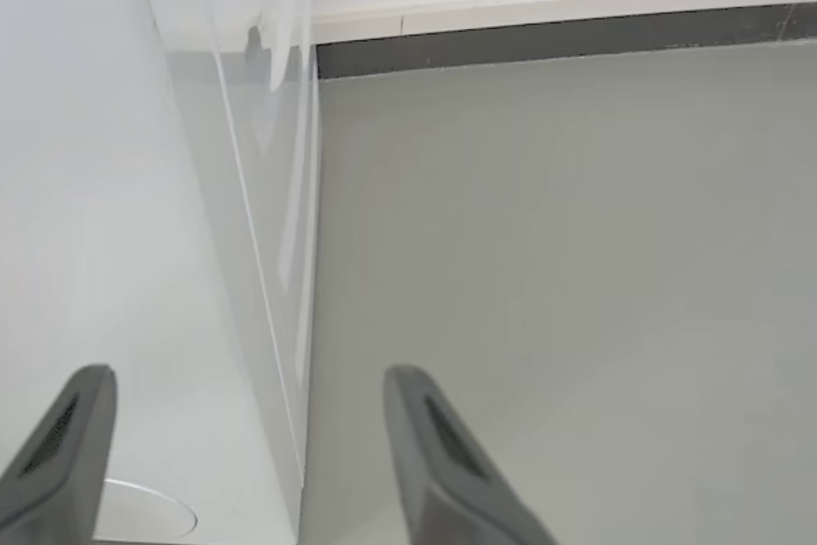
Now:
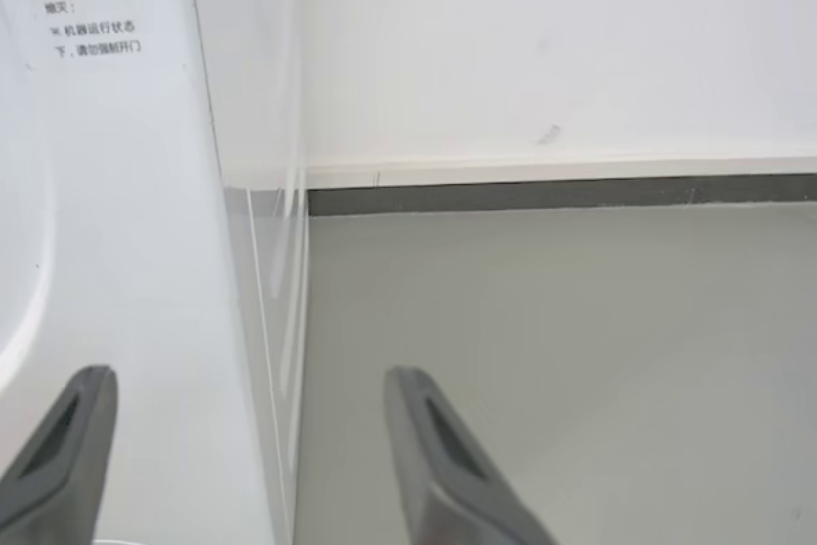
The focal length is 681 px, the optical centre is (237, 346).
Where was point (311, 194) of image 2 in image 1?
[320, 50]
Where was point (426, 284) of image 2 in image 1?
[460, 151]
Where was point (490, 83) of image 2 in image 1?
out of view
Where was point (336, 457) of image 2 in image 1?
[355, 360]
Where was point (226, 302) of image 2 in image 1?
[162, 130]
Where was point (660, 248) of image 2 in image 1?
[744, 95]
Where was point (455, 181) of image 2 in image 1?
[494, 24]
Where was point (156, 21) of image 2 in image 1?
out of view
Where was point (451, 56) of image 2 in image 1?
out of view
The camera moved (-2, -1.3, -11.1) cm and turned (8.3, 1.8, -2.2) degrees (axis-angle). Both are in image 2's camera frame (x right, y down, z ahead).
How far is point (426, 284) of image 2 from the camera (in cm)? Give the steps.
Match in image 1: (460, 151)
Lens distortion: small
With the camera's turn undone = (460, 151) rotated by (-8.3, -1.8, 2.2) degrees = (436, 263)
Disparity in y = 263 - 284 = -21 px
Pixels from centre = 263 - 346 = -83 px
Depth = (focal length * move down - pixels from centre * move ahead) / disparity = (681 * (-1.3) - (-83) * (-11.1)) / (-21) = (-885.3 - 921.3) / (-21) = -1806.6 / (-21) = 86.0 cm
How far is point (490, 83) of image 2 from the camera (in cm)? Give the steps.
Match in image 1: out of view, so can't triangulate
Depth ≈ 81.0 cm
